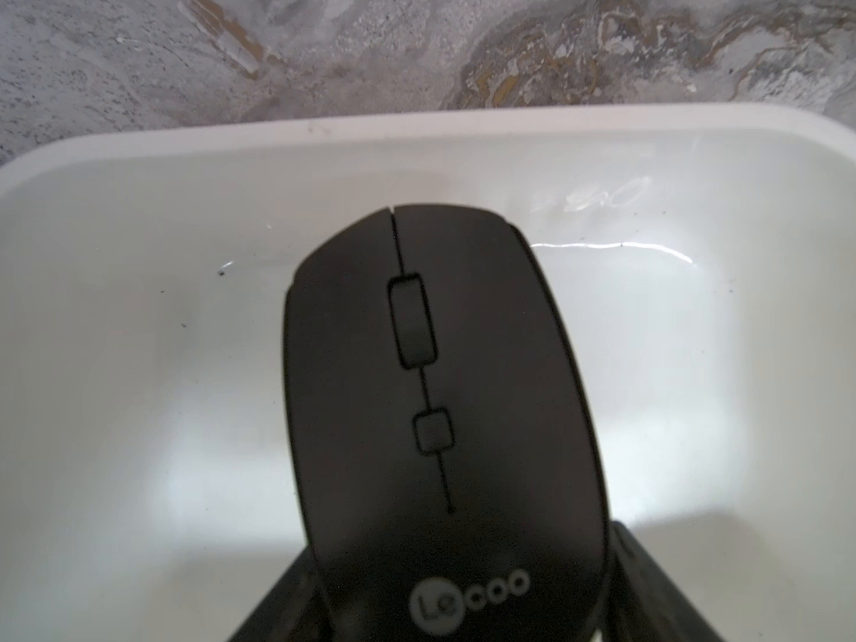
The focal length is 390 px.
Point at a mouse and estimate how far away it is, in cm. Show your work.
Location: (451, 478)
Opposite edges: (292, 458), (590, 415)
Span in pixels = √((590 − 292)² + (458 − 415)²) = 301 px
True span ≈ 4.9 cm
Distance from the camera = focal length × true span ÷ span in pixels = 390 × 4.9 ÷ 301 = 6.3 cm
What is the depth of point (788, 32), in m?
0.149
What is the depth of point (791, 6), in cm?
14.9
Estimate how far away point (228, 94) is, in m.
0.151
